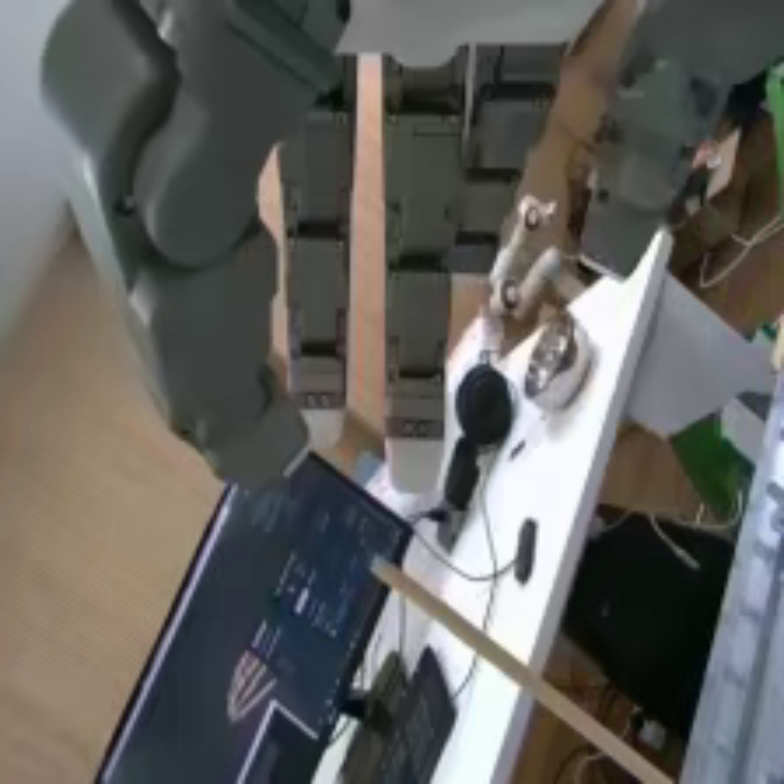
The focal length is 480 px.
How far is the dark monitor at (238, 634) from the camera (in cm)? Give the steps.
True size: about 31.3 cm
Edge pixels: (175, 606), (347, 684)
Size in pixels = sqrt((347 - 175)^2 + (684 - 606)^2) = 189 px
Distance = focal length * true size / size in pixels = 480 * 31.3 / 189 = 79.5 cm
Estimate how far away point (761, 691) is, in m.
0.213
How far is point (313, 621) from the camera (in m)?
0.816
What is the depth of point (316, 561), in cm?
83.0
